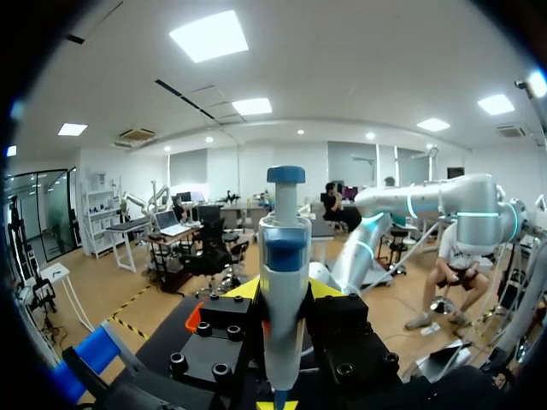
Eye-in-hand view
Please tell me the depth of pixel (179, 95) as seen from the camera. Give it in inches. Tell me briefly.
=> Pixel (179, 95) lies at roughly 72.4 in from the camera.
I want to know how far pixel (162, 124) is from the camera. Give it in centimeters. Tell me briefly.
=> The estimated depth of pixel (162, 124) from the camera is 272.6 cm.
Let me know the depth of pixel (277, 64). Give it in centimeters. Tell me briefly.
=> Pixel (277, 64) sits 151.2 cm from the camera.
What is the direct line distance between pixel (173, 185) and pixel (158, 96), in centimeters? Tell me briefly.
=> In the real scene, pixel (173, 185) and pixel (158, 96) are separated by 429.9 cm, point to point.
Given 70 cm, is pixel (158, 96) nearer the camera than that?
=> No.
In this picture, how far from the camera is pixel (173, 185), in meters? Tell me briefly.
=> From the lens, pixel (173, 185) is about 5.389 m away.
